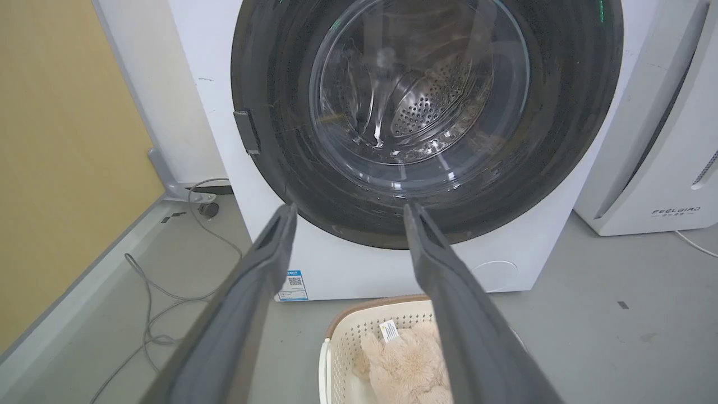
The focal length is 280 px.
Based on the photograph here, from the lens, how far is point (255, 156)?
39.4 centimetres

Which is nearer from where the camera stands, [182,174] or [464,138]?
[464,138]

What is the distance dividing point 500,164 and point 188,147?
1.02 meters

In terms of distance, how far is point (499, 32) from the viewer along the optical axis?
349 millimetres

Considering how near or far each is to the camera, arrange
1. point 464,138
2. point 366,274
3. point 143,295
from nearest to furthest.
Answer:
point 464,138 → point 366,274 → point 143,295

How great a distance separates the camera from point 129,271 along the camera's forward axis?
0.82 metres

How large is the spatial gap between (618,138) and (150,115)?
1.41 metres

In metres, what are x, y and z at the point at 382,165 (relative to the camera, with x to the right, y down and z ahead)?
(0.048, -0.052, 0.484)

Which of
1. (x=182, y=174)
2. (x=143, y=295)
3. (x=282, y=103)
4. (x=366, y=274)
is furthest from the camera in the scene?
(x=182, y=174)

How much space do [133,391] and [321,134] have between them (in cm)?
64.7

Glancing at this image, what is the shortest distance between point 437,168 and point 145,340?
76.4 centimetres

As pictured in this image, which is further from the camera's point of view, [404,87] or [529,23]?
[404,87]

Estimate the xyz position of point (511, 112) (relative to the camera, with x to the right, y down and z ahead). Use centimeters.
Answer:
(23.3, -12.3, 40.1)

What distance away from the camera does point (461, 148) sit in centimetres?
46.3

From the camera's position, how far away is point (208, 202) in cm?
101.6

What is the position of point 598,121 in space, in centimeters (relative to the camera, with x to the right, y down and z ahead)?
(31.9, -9.6, 34.4)

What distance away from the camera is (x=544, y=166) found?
15.46 inches

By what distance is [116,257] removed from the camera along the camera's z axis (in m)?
0.82

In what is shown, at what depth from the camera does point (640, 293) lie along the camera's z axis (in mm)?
615

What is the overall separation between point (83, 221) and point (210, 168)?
1.366ft

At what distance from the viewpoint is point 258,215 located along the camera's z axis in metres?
0.50

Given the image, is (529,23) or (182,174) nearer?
(529,23)

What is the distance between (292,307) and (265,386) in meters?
0.17
